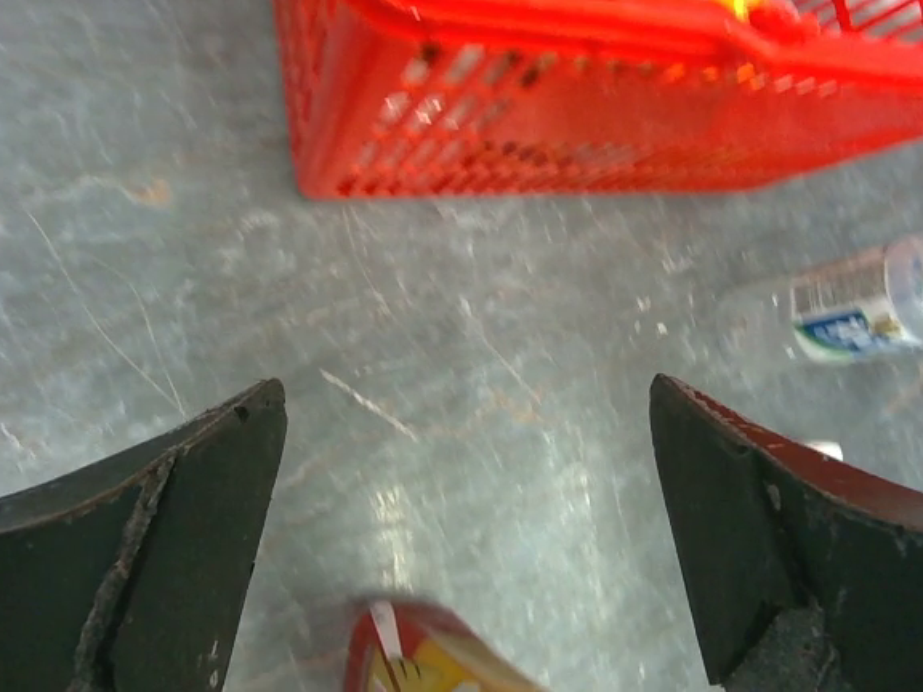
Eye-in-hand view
In this wrist-cam shot, is the bottle @ (904, 295) on the left or the right side of the fingers?
Answer: right
The bottle @ (904, 295): how far in front of the fingers, along the direction the hand points?
Answer: about 16.0 cm
